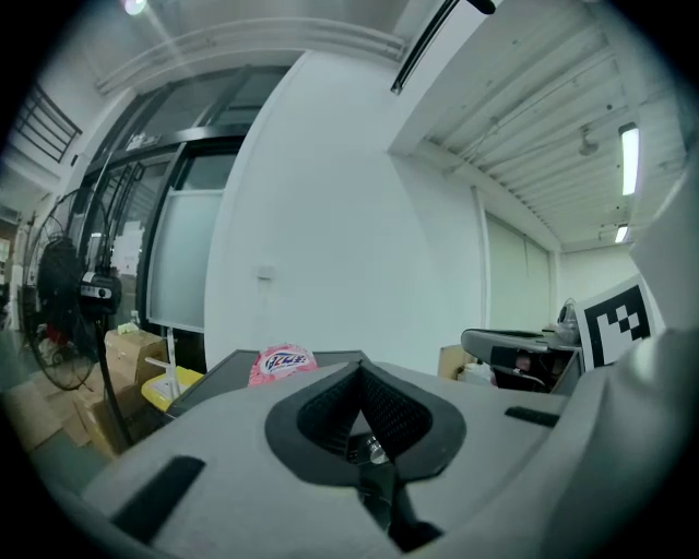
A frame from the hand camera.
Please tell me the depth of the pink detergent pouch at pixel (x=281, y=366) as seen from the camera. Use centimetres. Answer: 46 cm.
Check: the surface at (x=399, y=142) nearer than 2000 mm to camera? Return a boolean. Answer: True
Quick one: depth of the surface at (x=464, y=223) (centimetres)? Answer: 140 cm.
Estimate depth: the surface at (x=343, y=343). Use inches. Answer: 40 in.
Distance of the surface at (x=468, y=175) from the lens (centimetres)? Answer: 136 cm.
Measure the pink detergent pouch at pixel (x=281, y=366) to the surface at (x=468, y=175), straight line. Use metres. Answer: 2.17 m.
